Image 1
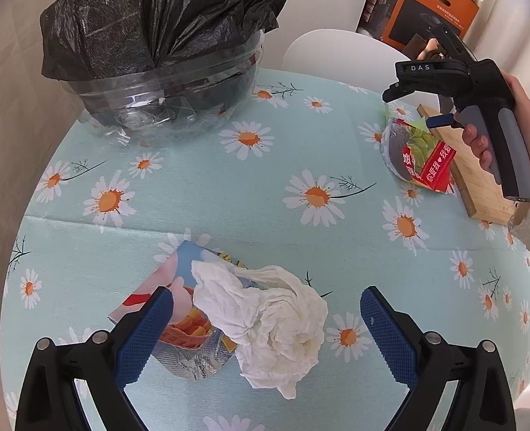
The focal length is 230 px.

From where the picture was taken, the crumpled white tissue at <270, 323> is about 11.6 cm away.
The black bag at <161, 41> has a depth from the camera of 10.8 cm.
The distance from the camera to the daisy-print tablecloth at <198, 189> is 20.6 cm.
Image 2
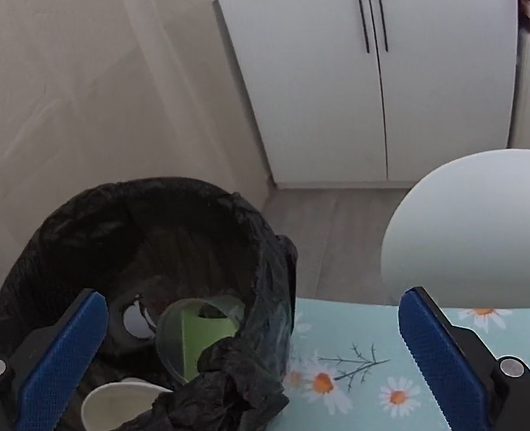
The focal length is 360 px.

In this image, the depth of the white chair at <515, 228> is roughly 37.0 cm.
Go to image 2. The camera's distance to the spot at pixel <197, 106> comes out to 98.2 cm.
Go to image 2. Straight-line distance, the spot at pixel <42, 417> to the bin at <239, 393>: 10.8 cm.
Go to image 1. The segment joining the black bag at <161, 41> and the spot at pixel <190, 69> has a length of 3.6 cm.
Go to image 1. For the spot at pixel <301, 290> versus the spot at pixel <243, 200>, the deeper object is the spot at pixel <243, 200>.
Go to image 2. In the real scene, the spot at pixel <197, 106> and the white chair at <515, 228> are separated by 85.7 cm, point to point.
